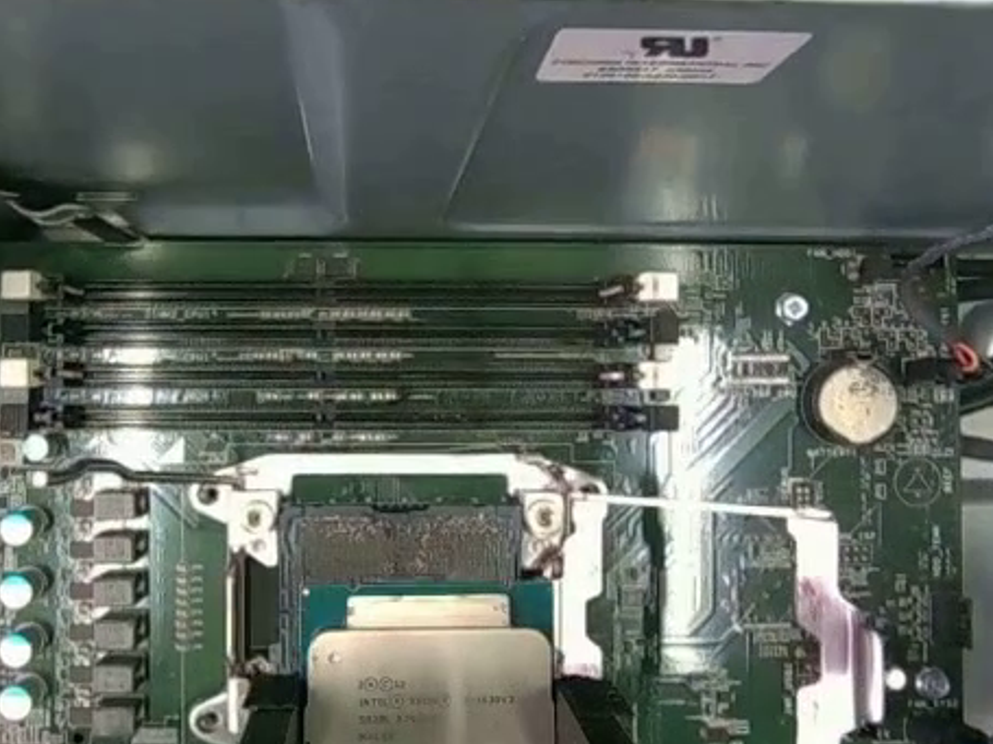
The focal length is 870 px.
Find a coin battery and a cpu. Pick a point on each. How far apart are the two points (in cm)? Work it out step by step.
Coin battery: at (854, 400), depth ≈ 21.2 cm
Cpu: at (428, 734), depth ≈ 15.0 cm
Gap in the image plane ≈ 12.3 cm
Depth gap = 21.2 - 15.0 = 6.2 cm
Total distance = √(gap in the image plane² + depth gap²) = √(12.3² + 6.2²) = 13.8 cm
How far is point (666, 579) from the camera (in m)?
0.216
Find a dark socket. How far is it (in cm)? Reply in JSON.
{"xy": [402, 537], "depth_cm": 21.2}
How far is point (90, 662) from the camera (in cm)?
21.2
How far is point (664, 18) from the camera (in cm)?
9.6
